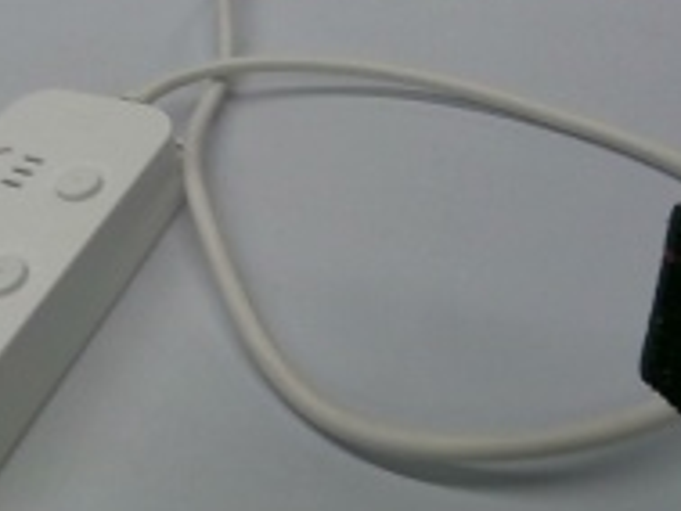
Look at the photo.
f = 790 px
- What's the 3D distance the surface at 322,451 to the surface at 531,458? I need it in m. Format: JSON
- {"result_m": 0.052}
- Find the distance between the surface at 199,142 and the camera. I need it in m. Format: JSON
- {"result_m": 0.284}
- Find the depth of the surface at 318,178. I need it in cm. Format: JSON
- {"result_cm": 29.1}
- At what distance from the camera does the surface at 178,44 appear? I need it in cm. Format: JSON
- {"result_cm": 35.9}
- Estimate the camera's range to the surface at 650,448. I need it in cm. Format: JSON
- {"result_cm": 21.7}
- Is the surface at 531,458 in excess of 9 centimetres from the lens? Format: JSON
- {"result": true}
